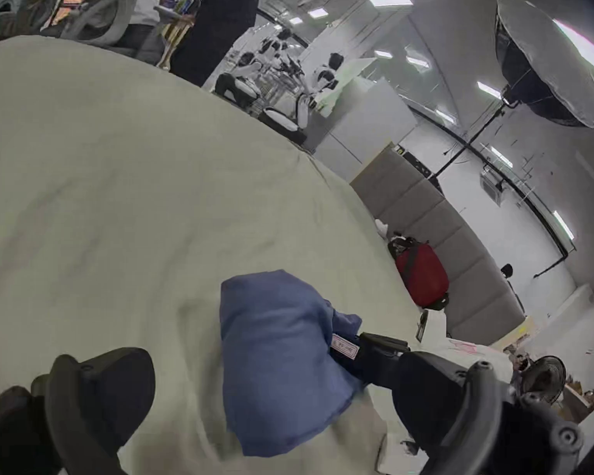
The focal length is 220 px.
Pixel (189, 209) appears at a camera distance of 0.250 m.
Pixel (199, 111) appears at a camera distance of 0.504 m.
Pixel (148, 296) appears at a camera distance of 0.149 m.
